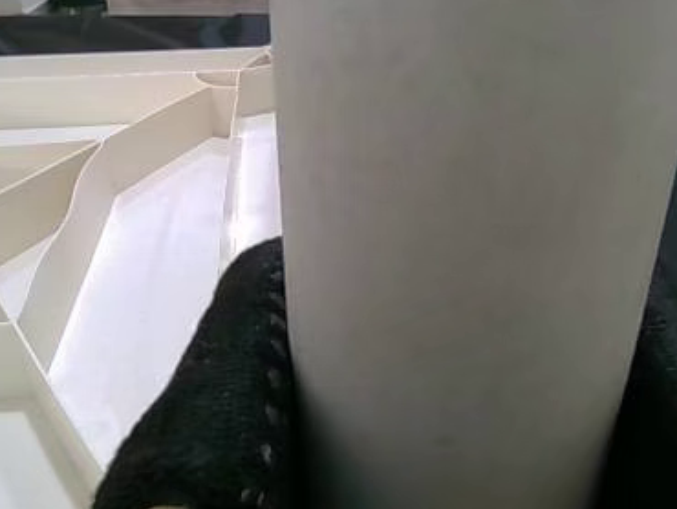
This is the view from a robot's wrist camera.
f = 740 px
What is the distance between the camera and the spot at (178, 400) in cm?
6.3 cm
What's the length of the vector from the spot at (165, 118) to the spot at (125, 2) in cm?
88.4 cm
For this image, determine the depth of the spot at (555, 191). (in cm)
5.2 cm
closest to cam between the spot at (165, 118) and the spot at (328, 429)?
the spot at (328, 429)
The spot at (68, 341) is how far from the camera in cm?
30.0 cm
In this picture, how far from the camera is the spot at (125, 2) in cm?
120.6 cm
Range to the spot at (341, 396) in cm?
6.3 cm
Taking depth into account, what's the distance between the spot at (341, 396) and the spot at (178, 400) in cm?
1.4 cm
